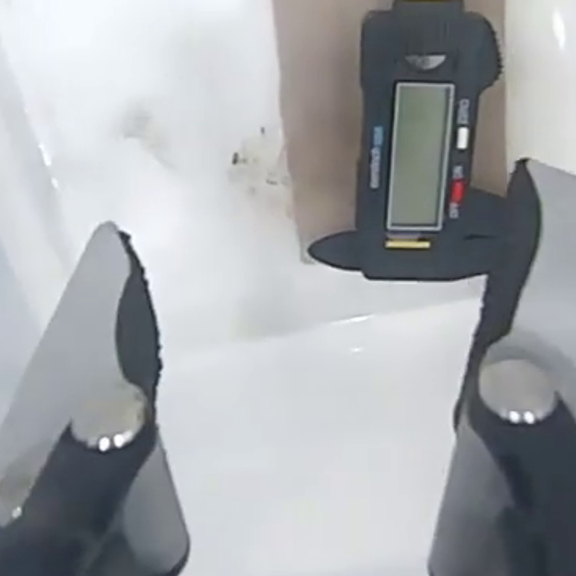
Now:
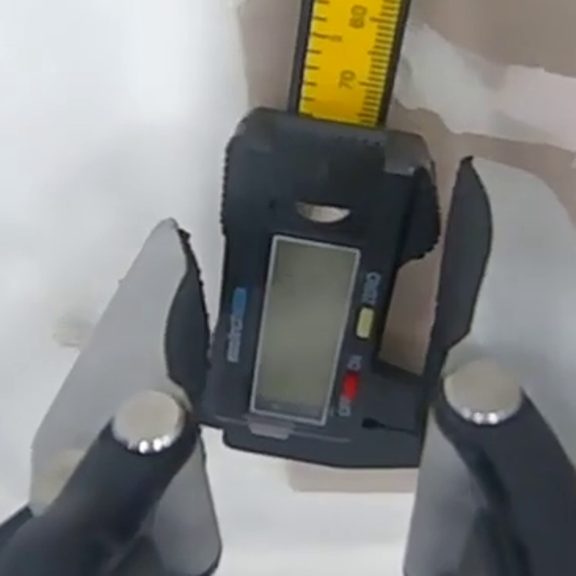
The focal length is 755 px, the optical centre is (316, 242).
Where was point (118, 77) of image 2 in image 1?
out of view
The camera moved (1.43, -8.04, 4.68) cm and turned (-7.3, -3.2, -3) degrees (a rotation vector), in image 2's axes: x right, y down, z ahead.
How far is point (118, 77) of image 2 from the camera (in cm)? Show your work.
Match in image 1: out of view, so can't triangulate
Estimated depth ≈ 12.8 cm
